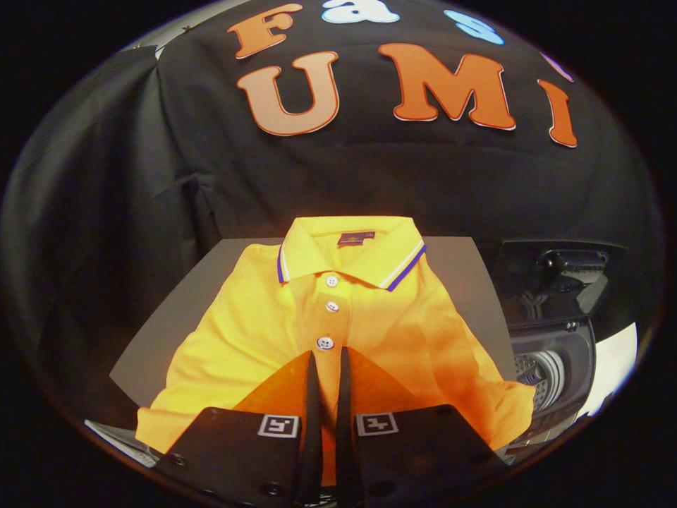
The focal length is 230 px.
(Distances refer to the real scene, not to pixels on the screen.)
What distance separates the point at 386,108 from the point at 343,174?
10.61 inches

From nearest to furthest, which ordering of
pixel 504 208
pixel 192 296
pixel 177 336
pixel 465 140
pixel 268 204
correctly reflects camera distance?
pixel 177 336, pixel 192 296, pixel 465 140, pixel 504 208, pixel 268 204

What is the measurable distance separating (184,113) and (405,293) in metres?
0.88

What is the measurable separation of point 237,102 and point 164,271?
0.70 metres

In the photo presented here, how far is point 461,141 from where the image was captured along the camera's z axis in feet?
1.62

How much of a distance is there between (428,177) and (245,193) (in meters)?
0.61

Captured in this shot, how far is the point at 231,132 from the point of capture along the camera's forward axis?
1.907 ft

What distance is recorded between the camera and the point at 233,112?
0.53 m

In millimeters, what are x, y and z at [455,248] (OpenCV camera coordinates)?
(163, -9, 285)

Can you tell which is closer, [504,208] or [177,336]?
[177,336]

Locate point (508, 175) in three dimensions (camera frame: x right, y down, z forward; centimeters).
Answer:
(52.4, -27.9, 50.7)

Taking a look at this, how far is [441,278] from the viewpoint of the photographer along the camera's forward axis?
0.791 feet

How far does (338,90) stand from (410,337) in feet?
2.17

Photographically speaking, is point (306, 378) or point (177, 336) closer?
point (306, 378)

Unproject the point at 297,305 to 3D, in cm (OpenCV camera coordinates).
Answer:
(-3.5, 5.1, 19.2)

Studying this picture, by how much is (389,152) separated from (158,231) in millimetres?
783

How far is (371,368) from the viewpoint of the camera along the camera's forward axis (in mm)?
111

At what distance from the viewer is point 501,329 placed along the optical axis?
0.544 feet

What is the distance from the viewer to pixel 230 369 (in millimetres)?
138

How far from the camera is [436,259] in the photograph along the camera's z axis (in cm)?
27.0

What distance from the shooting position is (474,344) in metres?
0.14

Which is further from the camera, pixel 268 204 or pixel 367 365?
pixel 268 204

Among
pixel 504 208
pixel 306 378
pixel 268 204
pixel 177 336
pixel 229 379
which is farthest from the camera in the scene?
pixel 268 204
